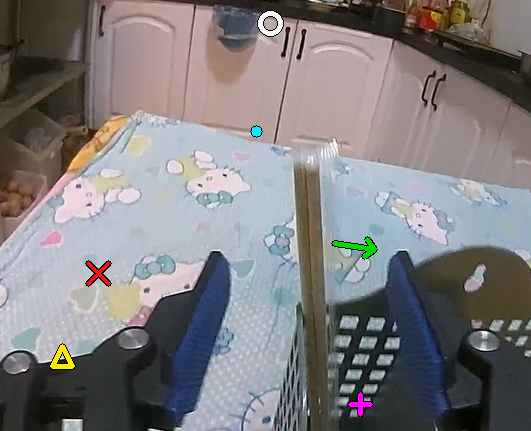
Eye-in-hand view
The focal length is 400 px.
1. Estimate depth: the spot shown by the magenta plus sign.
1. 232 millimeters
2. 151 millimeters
1. 232 millimeters
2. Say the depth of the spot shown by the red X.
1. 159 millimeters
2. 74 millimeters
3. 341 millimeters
3. 341 millimeters
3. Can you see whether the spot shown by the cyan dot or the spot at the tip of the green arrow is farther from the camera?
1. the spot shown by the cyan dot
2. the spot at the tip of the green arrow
1. the spot shown by the cyan dot
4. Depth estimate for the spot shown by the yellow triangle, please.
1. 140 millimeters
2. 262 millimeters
2. 262 millimeters
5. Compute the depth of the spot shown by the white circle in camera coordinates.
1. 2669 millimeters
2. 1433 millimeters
2. 1433 millimeters
